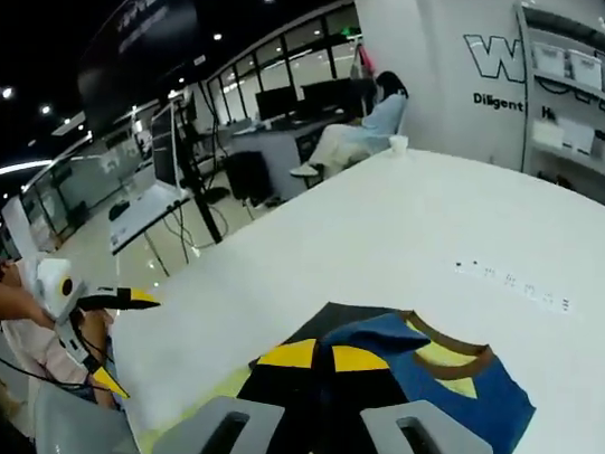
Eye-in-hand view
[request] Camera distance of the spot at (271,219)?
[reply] Around 0.613 meters.
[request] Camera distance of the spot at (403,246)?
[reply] Around 0.413 meters.
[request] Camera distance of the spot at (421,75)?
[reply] Around 1.750 meters.
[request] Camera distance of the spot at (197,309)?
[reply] Around 0.390 meters.
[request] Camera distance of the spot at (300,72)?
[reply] Around 3.524 meters.
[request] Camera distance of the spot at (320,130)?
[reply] Around 2.086 meters.
